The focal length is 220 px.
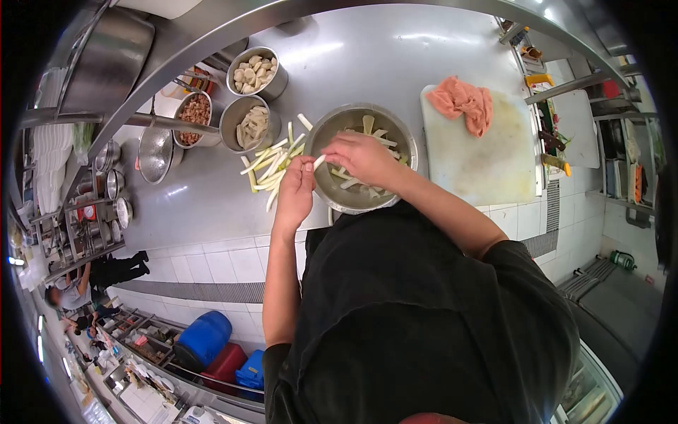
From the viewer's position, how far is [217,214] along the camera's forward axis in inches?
53.72

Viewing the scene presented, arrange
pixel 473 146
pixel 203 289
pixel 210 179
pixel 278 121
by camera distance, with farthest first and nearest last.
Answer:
pixel 203 289
pixel 210 179
pixel 278 121
pixel 473 146

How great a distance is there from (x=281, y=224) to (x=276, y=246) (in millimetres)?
41

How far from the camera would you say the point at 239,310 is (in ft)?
5.786

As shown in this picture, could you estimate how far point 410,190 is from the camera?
0.367 meters

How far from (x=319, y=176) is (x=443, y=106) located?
37.7cm

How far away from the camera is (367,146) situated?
1.111 ft

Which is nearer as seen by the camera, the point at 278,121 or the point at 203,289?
the point at 278,121

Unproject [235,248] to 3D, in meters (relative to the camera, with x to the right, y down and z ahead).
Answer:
(-0.887, 0.251, 1.682)

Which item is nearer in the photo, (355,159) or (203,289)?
(355,159)

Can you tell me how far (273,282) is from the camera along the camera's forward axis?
1.241 feet

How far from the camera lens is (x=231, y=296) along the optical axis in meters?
1.791

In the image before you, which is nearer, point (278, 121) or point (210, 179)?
point (278, 121)

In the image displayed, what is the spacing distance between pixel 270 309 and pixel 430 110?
60.1 cm

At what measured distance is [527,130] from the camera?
455 mm

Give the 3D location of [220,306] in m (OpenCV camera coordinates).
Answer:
(-1.189, 0.862, 1.790)

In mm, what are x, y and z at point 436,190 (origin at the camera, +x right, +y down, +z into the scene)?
(171, -51, 360)

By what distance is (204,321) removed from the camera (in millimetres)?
1559

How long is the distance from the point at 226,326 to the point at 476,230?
2320 millimetres

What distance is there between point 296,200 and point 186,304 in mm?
2485

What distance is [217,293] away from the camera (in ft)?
6.004

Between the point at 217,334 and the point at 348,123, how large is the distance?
2112 millimetres

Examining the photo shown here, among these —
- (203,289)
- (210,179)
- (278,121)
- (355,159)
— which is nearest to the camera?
(355,159)
